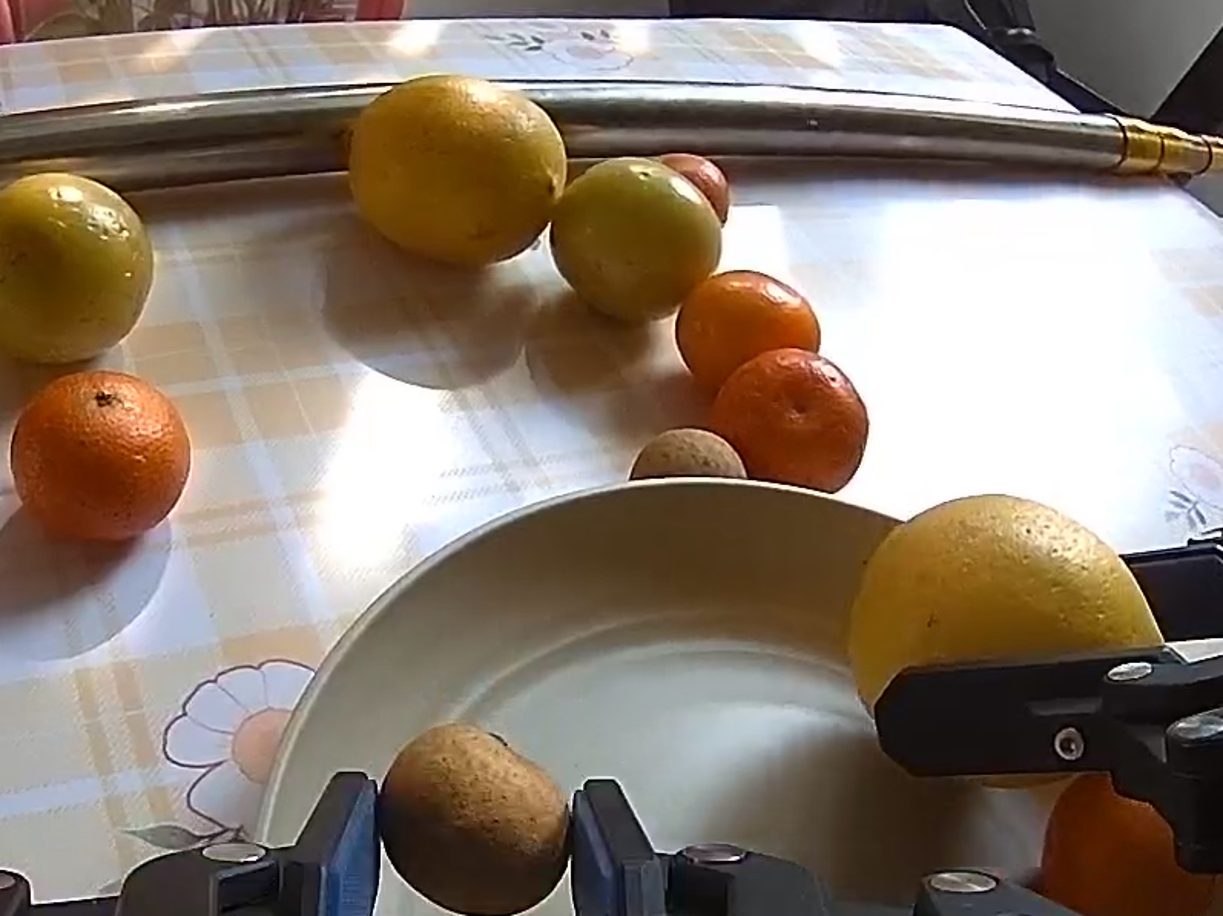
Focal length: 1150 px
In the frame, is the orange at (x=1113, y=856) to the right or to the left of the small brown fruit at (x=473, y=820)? right
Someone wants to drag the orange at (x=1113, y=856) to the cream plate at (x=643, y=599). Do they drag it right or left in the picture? left
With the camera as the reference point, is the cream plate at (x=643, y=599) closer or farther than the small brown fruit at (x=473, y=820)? farther
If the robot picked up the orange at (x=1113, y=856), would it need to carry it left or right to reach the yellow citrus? left
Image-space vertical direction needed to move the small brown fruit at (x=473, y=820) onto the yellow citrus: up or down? up
